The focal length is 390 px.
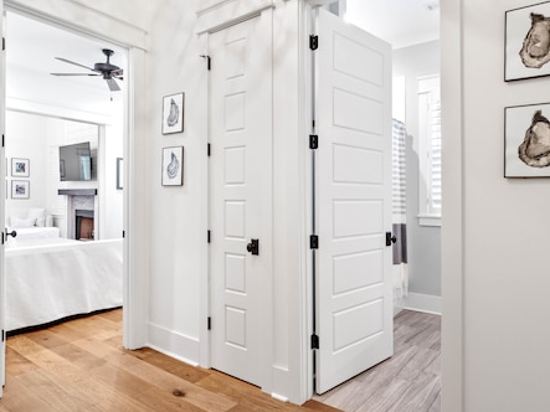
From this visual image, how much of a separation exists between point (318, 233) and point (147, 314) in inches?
70.9

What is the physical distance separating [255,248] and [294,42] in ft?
4.26

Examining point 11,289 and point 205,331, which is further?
point 11,289

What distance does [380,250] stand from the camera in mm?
2850

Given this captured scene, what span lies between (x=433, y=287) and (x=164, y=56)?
3.48m

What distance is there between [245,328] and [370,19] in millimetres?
3116

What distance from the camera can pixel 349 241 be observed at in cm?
259

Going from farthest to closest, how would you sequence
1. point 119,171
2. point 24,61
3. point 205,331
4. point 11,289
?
1. point 119,171
2. point 24,61
3. point 11,289
4. point 205,331

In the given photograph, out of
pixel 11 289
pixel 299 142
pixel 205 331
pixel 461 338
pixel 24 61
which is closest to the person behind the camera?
pixel 461 338

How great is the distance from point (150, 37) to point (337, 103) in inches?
71.1

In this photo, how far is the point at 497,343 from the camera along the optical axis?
163cm

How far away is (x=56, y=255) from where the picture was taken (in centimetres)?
400

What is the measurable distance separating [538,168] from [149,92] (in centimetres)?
290

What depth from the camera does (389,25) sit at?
385 cm

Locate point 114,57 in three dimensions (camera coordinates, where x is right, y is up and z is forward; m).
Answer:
(-2.06, 1.95, 5.29)

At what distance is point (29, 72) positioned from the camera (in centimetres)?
564

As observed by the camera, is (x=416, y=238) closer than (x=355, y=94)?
No

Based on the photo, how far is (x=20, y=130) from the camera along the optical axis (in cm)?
739

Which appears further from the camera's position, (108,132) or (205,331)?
(108,132)

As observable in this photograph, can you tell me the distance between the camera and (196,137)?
2940mm

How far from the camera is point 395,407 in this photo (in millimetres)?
2262

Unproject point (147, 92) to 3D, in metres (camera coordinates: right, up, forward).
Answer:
(-1.04, 0.95, 3.34)

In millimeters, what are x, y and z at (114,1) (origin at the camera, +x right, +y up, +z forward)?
(-1224, 1588, 3120)
